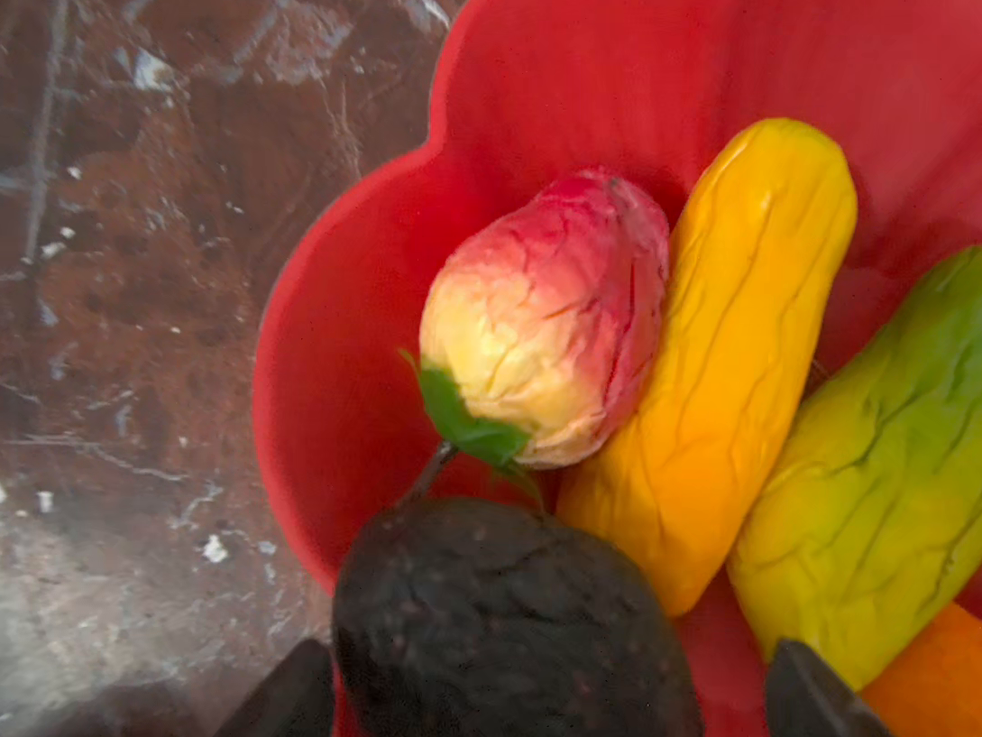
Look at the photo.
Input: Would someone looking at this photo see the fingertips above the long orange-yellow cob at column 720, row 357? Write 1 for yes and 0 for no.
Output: 0
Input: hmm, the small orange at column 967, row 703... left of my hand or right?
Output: right
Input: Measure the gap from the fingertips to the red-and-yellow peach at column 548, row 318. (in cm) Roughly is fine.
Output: 6 centimeters
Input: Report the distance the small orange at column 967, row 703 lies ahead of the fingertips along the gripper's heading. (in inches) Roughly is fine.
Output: 1 inch
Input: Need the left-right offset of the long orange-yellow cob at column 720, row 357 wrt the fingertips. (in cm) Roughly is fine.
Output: 4 centimeters right
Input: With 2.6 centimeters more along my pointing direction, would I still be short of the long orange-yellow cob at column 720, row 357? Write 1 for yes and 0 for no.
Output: 1
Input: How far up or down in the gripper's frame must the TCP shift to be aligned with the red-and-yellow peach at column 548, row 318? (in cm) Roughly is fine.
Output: 3 centimeters up
